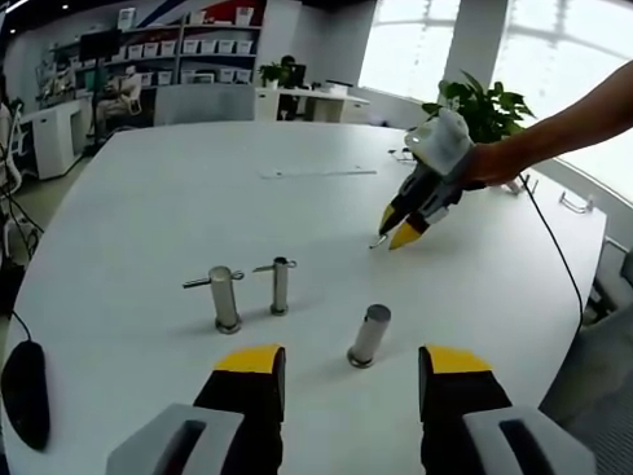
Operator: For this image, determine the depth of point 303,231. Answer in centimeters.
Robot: 39.9 cm
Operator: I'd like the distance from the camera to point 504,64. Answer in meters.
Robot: 1.806 m
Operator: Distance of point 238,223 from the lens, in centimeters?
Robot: 39.3 cm
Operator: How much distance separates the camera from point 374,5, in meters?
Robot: 3.212 m
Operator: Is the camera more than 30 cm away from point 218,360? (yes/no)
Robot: no
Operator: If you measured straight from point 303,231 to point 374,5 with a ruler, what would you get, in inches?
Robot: 188.9 in
